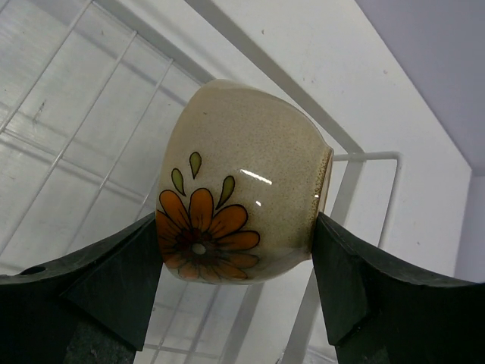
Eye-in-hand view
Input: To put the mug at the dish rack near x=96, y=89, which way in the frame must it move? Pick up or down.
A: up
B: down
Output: A
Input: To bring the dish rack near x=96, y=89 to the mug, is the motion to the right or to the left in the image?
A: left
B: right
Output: B
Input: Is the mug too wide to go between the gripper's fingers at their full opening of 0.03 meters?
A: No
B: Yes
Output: B
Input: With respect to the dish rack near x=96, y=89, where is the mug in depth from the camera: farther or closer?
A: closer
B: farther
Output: A
